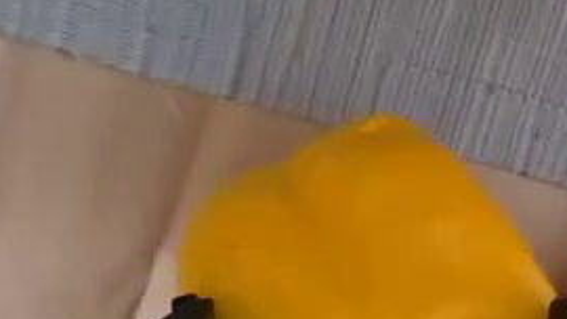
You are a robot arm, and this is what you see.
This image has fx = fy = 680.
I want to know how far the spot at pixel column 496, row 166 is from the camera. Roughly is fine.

about 165 millimetres

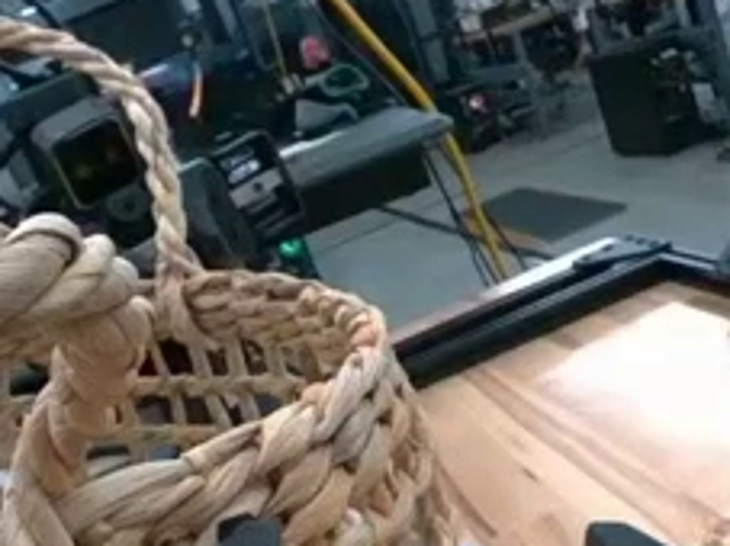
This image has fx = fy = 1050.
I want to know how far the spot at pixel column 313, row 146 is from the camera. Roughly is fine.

about 1398 millimetres

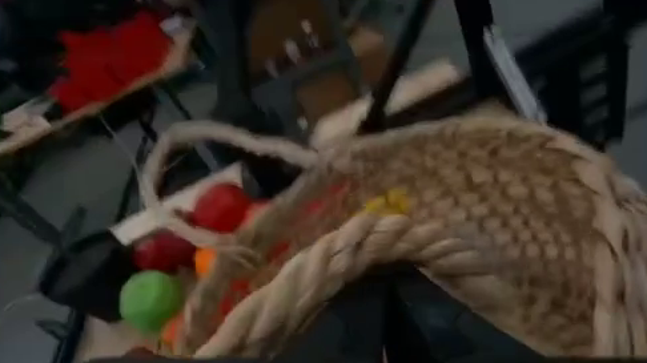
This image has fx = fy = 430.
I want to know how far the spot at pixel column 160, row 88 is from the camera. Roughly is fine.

about 2533 millimetres

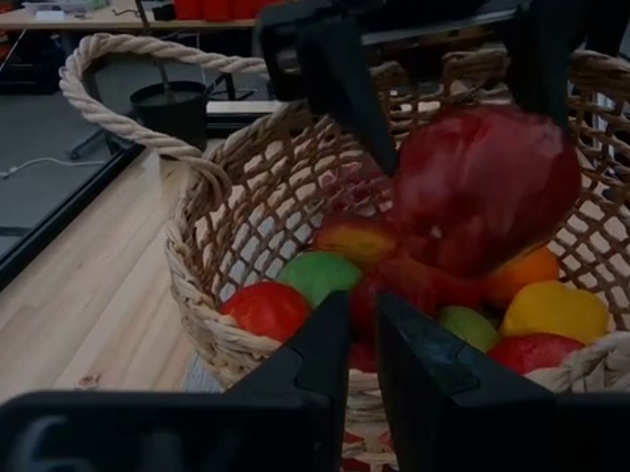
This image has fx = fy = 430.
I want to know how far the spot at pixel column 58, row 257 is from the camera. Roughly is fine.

about 508 millimetres

